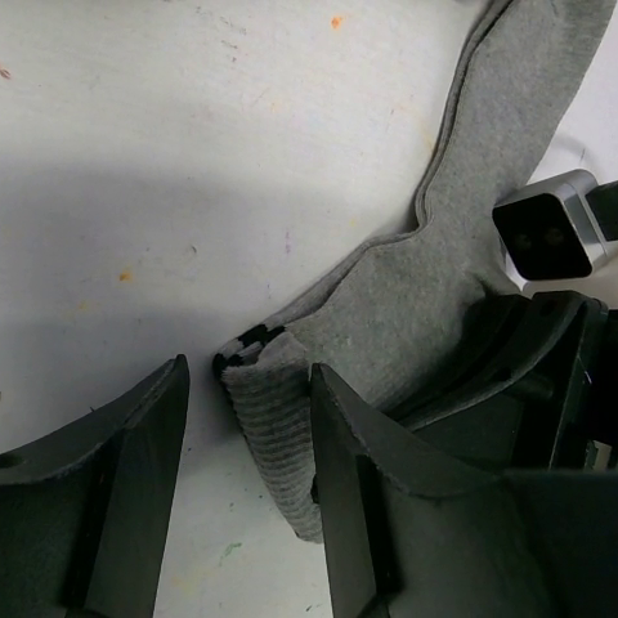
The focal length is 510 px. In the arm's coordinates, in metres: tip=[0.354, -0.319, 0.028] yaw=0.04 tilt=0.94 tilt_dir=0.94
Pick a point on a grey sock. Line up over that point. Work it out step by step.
Grey sock: at (381, 316)
Going straight down, the gripper lands at: (237, 368)
Offset right in the image: about 0.071 m
Offset up in the image: about 0.007 m
Image right, in the arm's axes = (cos(yaw), sin(yaw)) = (cos(0.04), sin(0.04)) = (0.999, 0.040)
Image up, in the arm's axes = (-sin(yaw), cos(yaw)) = (-0.040, 0.999)
Move = offset right * image right + offset up * image up = 0.071 * (0.999, 0.040) + 0.007 * (-0.040, 0.999) = (0.071, 0.010) m
Goal = tip + move = (0.354, -0.319) + (0.071, 0.010) = (0.425, -0.309) m
Distance to move = sqrt(0.071^2 + 0.010^2) = 0.072 m
Lined up already (within 0.02 m)? 0.072 >= 0.02, so no
